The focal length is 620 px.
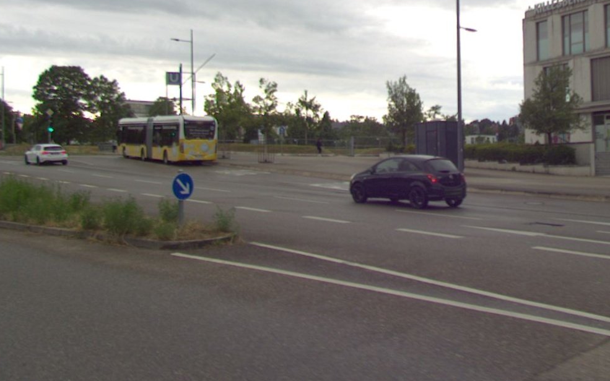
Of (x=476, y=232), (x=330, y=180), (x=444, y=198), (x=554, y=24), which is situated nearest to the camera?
(x=476, y=232)

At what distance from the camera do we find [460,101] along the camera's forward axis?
23626 mm

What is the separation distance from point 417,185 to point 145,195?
10065 mm

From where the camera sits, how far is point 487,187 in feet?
53.1

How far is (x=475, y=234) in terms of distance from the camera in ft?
36.9

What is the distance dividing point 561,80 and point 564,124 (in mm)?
2528

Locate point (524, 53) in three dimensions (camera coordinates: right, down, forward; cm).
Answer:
(1918, -1165, 5128)

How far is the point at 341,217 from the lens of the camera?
14.8 m

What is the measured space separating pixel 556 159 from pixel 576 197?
47.6 ft

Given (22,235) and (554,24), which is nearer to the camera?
(22,235)

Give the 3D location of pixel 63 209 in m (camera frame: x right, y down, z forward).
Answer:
(-5.01, 0.35, 14.25)

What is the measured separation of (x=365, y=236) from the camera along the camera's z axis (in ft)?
35.5

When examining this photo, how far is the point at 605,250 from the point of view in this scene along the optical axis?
9.30 metres

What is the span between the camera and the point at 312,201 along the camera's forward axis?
2041 cm

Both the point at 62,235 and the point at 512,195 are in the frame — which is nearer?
the point at 62,235

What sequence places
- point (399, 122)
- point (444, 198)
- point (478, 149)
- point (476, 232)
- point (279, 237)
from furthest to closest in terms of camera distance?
1. point (399, 122)
2. point (478, 149)
3. point (444, 198)
4. point (476, 232)
5. point (279, 237)

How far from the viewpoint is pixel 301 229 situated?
12.0 m

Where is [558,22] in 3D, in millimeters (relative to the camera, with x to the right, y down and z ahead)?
(20953, -13506, 47934)

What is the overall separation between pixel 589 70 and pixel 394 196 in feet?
116

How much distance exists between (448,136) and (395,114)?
510 inches

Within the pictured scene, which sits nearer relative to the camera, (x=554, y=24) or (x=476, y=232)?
(x=476, y=232)

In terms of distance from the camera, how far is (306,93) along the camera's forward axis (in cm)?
6683

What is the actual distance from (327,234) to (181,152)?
32764mm
